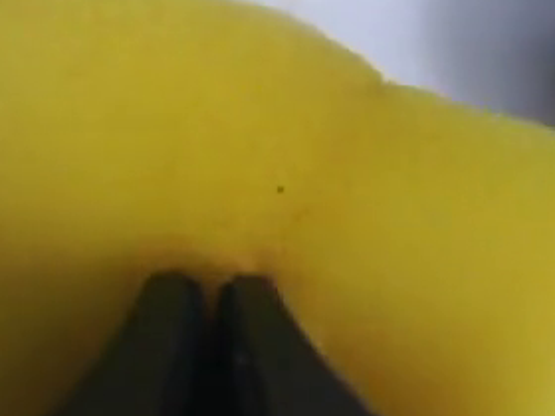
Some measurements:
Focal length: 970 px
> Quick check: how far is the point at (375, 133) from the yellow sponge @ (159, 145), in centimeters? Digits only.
3.0
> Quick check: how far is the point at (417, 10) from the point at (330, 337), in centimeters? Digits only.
14.6
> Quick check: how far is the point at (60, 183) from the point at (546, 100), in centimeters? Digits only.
17.1
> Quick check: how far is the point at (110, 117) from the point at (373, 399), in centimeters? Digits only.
4.9
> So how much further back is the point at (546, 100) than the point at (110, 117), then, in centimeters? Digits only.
13.7
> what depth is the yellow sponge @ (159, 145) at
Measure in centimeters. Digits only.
12.5
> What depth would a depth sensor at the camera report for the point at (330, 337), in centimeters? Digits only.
12.9
